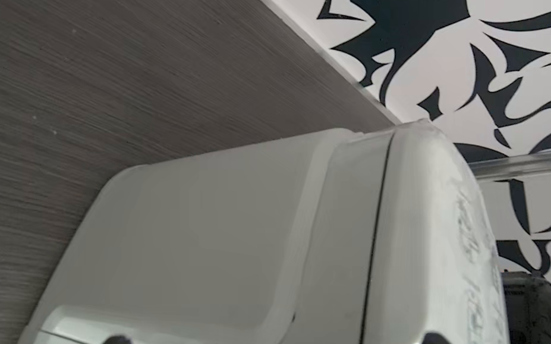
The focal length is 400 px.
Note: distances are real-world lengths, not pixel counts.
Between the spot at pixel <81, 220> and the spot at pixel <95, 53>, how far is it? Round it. 0.12 meters
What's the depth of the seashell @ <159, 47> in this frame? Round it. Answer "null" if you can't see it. null
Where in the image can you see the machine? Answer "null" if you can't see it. <241, 253>
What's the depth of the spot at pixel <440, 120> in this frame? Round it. 0.77 meters
